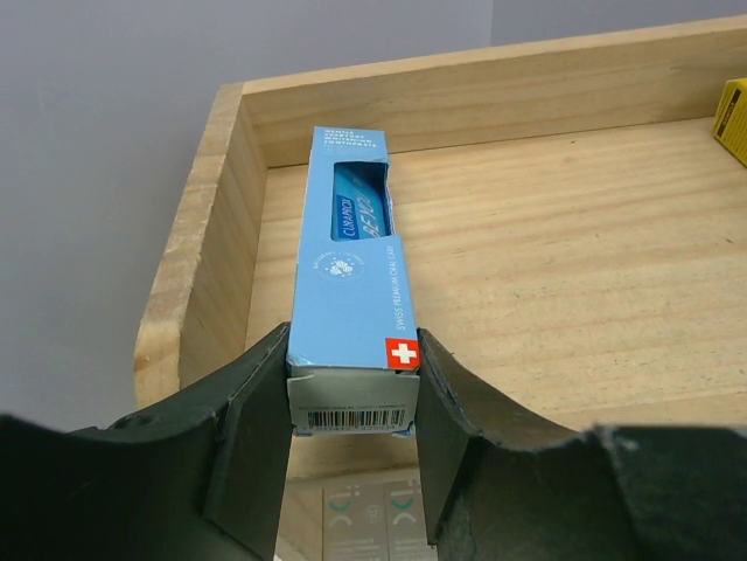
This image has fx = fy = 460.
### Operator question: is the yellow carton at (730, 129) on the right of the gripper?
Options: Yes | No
Yes

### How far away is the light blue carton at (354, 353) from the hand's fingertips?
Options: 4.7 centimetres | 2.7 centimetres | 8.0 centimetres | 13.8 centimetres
2.7 centimetres

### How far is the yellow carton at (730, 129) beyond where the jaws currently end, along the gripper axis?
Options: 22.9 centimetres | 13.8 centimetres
13.8 centimetres

